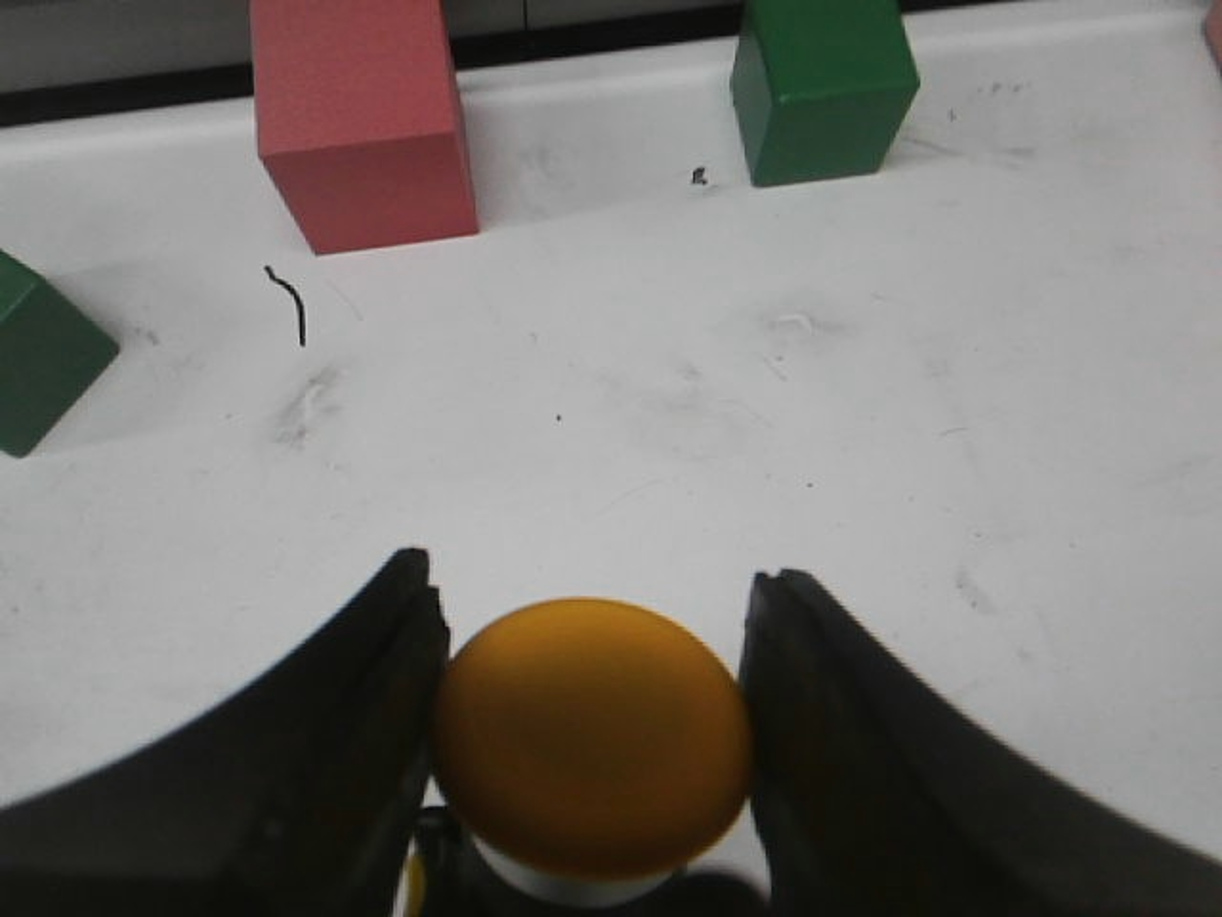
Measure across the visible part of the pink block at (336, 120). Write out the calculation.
Real size ≈ 6.1 cm
Opposite edges: (257, 132), (460, 103)
Apparent size = √((460 − 257)² + (132 − 103)²) = 205 px
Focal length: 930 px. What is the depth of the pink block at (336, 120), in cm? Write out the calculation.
Distance = focal length × real size / apparent size = 930 × 6.1 / 205 = 27.7 cm
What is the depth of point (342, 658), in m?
0.089
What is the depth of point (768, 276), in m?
0.339
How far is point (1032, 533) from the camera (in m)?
0.306
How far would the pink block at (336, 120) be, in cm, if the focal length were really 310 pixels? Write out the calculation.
Distance = focal length × real size / apparent size = 310 × 6.1 / 205 = 9.2 cm
